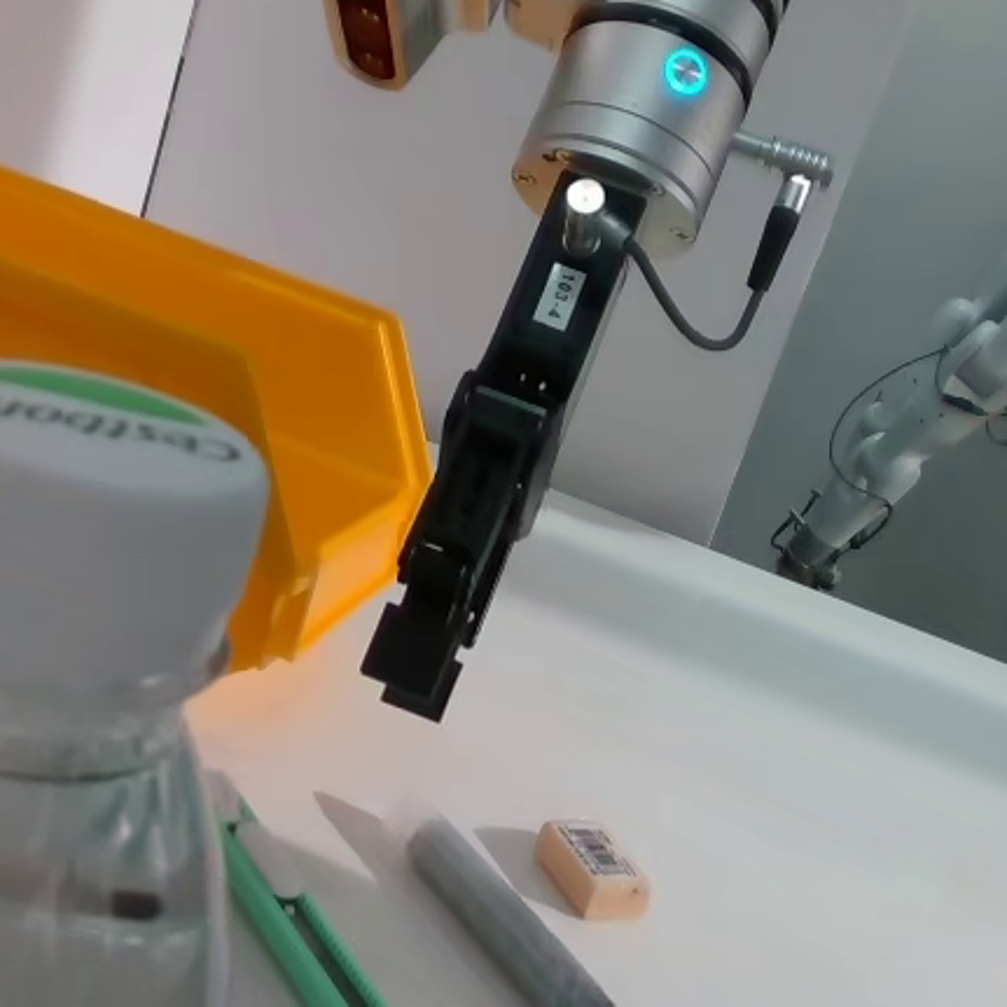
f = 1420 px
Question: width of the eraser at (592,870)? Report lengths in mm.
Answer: about 22 mm

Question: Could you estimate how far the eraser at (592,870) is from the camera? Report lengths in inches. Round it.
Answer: about 16 in

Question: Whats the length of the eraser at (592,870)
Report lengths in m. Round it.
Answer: about 0.04 m

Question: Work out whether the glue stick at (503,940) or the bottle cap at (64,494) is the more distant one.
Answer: the glue stick

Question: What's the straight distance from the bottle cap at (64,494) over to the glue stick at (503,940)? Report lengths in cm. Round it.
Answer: about 30 cm

